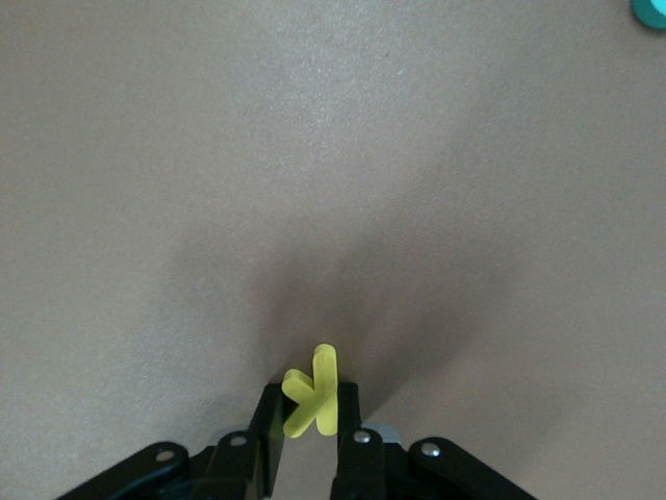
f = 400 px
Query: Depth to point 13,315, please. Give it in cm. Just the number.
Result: 14.8
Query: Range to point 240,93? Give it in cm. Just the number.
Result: 13.9
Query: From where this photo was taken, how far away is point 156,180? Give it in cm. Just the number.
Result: 14.2
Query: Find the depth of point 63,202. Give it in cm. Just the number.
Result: 14.3
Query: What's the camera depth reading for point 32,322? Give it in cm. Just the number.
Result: 14.9
